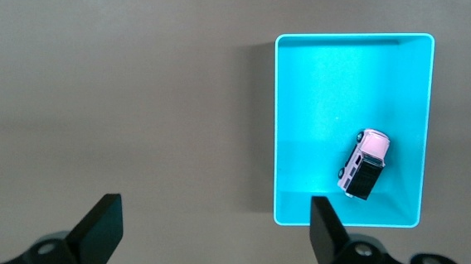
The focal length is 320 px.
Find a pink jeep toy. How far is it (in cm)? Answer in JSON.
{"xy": [361, 171], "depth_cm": 56.2}
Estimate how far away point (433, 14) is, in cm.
58.6
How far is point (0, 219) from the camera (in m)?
0.70
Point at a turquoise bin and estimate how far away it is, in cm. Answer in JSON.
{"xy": [342, 84], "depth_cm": 61.3}
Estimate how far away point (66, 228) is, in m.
0.69
